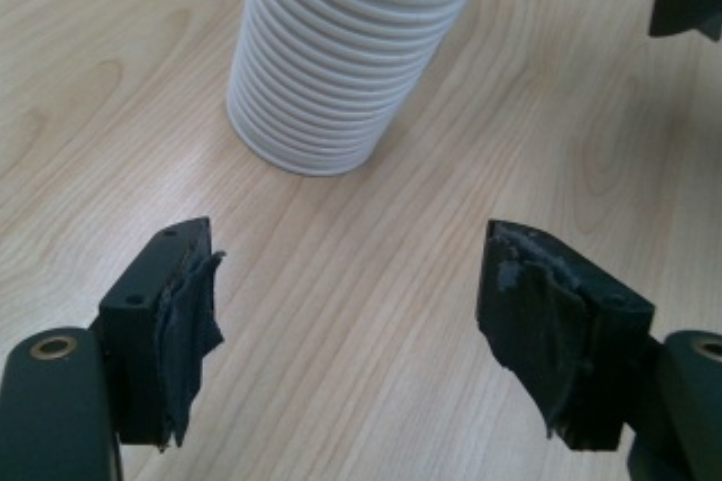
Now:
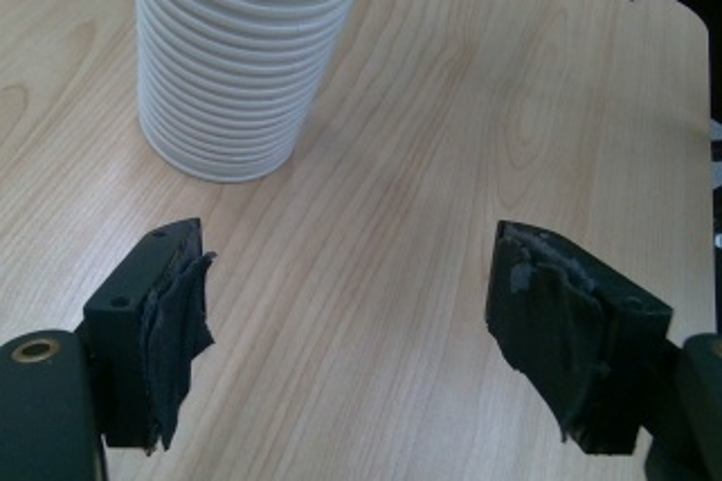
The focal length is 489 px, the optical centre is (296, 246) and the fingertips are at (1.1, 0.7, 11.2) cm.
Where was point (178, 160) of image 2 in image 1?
[262, 148]
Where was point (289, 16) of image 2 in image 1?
[396, 21]
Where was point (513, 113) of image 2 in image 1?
[592, 139]
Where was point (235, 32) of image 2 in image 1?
[342, 29]
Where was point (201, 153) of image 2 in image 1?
[284, 145]
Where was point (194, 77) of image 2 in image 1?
[291, 68]
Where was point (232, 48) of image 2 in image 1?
[336, 44]
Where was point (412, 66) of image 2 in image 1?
[492, 83]
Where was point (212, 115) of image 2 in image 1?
[300, 110]
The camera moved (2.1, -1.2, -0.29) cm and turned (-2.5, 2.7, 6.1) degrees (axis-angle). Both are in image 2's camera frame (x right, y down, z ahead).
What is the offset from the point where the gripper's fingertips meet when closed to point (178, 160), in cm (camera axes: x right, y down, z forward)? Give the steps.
Same point in image 1: (262, 148)
Lens distortion: small
With the camera's turn undone = (262, 148) rotated by (2.5, -2.7, -6.1) degrees = (227, 131)
Parallax in x = 227 − 178 = 49 px
Pixels from centre = 227 − 296 = -69 px
Depth = (focal length × move right − pixels from centre × move ahead) / parallax = (489 × 2.1 − (-69) × (-0.29)) / 49 = (1026.9 − 20.01) / 49 = 1006.89 / 49 = 20.5 cm
Right of the camera = (x − centre x) × depth / focal length = (178 − 296) × 20.5 / 489 = -4.9 cm
Down from the camera = (y − centre y) × depth / focal length = (160 − 246) × 20.5 / 489 = -3.6 cm
Offset = (right, down, depth) − fingertips = (-4.9, -3.6, 20.5) − (1.1, 0.7, 11.2) = (-6.0, -4.3, 9.3) cm
Between the fingers? no
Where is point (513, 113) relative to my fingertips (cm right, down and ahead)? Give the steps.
Same point in image 1: (592, 139)
Lens distortion: small
With the camera's turn undone = (592, 139) rotated by (2.5, -2.7, -6.1) degrees = (551, 90)
Parallax in x = 551 − 513 = 38 px
Pixels from centre = 551 − 296 = 255 px
Depth = (focal length × move right − pixels from centre × move ahead) / parallax = (489 × 2.1 − 255 × (-0.29)) / 38 = (1026.9 − (-73.95)) / 38 = 1100.85 / 38 = 29.0 cm
Right of the camera = (x − centre x) × depth / focal length = (513 − 296) × 29.0 / 489 = 12.9 cm
Down from the camera = (y − centre y) × depth / focal length = (113 − 246) × 29.0 / 489 = -7.9 cm
Offset = (right, down, depth) − fingertips = (12.9, -7.9, 29.0) − (1.1, 0.7, 11.2) = (11.8, -8.6, 17.8) cm
Between the fingers? no
